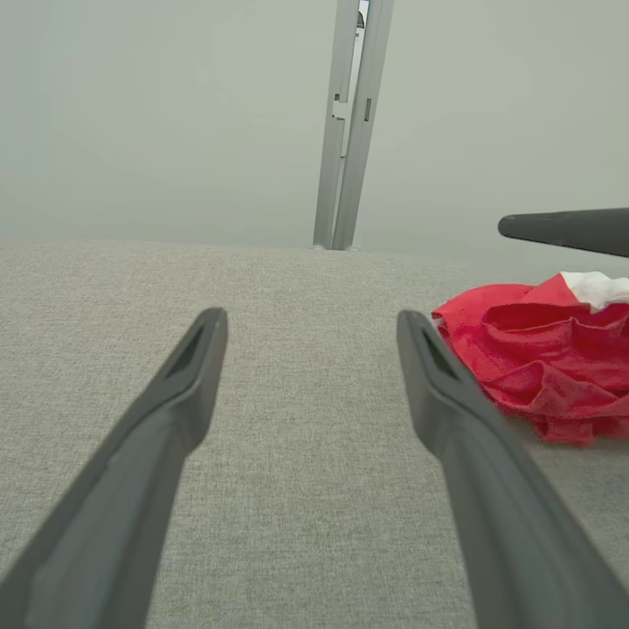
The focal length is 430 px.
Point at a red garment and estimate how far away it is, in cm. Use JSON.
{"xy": [584, 369], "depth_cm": 24.3}
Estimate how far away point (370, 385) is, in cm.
28.5
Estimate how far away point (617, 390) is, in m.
0.24
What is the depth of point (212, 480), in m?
0.22
